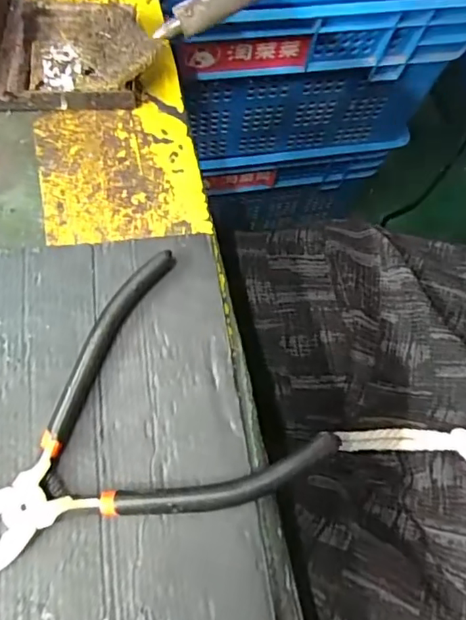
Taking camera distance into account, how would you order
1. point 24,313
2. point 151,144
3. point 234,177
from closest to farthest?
point 24,313, point 151,144, point 234,177

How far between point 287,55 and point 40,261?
17.52 inches

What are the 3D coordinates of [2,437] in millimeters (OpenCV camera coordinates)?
(-105, 57, 253)

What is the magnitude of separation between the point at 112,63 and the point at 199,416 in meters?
0.21

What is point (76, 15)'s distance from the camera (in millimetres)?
318

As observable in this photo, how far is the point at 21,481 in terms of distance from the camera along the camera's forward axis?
0.24 m

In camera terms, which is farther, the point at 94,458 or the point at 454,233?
the point at 454,233

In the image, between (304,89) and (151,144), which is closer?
(151,144)

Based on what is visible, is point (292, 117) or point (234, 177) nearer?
point (292, 117)

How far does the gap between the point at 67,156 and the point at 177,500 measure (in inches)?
7.68

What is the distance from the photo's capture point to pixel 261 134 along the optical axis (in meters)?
0.76

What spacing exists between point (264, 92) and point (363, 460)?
47.5cm

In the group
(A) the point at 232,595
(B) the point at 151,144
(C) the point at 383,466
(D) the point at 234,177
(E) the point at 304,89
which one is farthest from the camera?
(D) the point at 234,177

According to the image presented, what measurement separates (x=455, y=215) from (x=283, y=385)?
101.1 cm

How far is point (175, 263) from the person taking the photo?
0.28 metres

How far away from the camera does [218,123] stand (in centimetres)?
71.7

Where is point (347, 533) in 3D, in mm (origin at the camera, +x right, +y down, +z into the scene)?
(66, 126, 334)

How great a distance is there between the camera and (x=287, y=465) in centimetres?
24.8

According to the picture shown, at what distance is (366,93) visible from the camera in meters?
0.69

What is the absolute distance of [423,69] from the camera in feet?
2.15

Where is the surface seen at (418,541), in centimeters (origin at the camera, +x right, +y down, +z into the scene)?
(11.1, 13.6, 34.7)

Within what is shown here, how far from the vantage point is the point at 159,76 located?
0.33 meters

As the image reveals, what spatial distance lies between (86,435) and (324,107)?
599 millimetres
